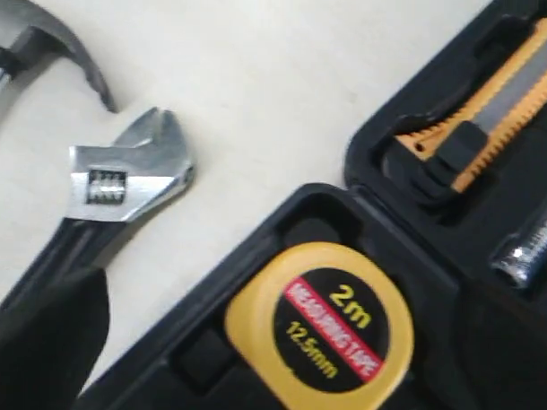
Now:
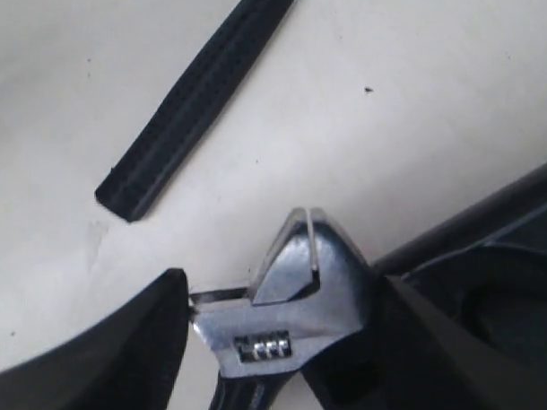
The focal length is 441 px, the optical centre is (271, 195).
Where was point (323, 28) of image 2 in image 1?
out of view
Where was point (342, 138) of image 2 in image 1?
out of view
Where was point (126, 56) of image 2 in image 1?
out of view
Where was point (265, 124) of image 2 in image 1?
out of view
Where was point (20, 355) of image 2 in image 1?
out of view
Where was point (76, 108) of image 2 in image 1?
out of view
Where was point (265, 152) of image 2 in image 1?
out of view
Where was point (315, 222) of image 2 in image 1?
moved
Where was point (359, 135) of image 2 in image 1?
out of view
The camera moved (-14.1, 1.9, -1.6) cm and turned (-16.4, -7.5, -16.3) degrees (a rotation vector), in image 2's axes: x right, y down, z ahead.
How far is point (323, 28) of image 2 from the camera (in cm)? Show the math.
In image 1: out of view, so can't triangulate
Depth by eye ~ 20.2 cm
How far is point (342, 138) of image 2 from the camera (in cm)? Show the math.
In image 1: out of view, so can't triangulate
Depth by eye ~ 20.1 cm
